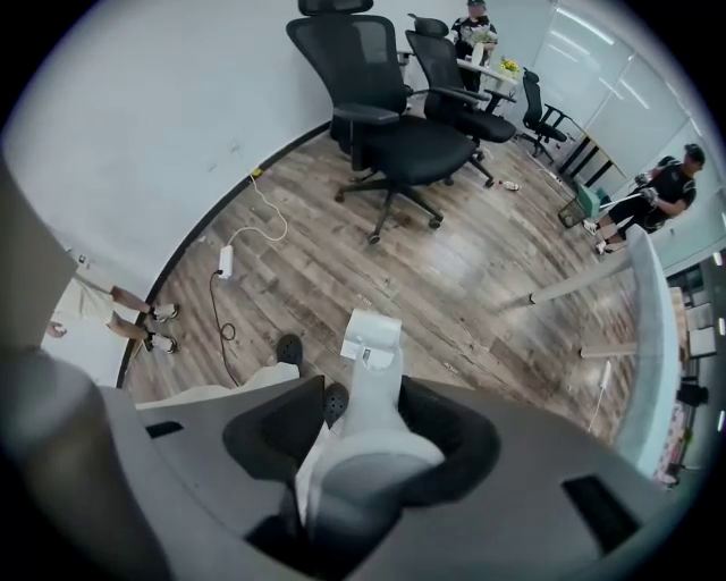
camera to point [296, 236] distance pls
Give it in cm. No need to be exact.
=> 96 cm
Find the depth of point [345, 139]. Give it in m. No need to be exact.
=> 0.60 m
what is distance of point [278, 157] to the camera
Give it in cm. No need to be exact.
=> 116 cm
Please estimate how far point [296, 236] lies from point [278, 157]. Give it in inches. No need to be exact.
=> 36 in
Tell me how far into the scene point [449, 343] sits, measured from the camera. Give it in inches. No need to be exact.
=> 31 in
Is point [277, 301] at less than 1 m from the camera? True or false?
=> true
